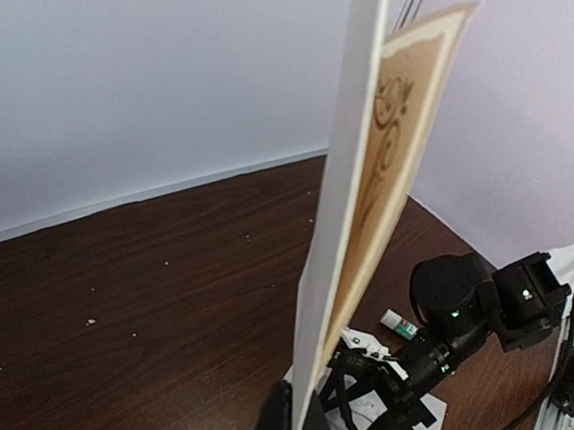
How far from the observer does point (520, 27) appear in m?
0.612

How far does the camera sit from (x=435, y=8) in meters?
0.736

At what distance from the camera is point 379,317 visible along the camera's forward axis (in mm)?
531

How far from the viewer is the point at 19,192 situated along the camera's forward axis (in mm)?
422

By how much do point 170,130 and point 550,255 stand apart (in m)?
0.556

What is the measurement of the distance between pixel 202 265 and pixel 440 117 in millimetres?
654

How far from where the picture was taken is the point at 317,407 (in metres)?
0.077

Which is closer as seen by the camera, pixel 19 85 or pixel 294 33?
pixel 19 85

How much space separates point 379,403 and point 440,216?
58.5 centimetres

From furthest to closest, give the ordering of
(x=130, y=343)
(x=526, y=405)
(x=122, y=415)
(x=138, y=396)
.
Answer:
(x=526, y=405) → (x=130, y=343) → (x=138, y=396) → (x=122, y=415)

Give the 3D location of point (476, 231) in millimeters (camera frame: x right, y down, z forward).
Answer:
(463, 43, 814)

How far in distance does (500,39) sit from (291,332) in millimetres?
739

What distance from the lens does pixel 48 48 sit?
341 millimetres

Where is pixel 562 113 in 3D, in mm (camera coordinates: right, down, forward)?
(583, -212, 603)

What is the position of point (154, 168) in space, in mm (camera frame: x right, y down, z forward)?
(-222, -77, 586)

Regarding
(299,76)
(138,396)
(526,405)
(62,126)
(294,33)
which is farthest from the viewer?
(299,76)

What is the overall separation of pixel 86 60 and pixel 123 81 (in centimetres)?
6.7

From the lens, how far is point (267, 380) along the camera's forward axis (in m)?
0.402

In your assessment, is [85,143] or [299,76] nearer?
[85,143]

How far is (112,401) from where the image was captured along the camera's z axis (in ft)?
1.050

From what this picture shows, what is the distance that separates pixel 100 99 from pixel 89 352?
1.068 ft

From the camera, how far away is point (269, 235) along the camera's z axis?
600 mm

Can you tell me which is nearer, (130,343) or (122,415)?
(122,415)
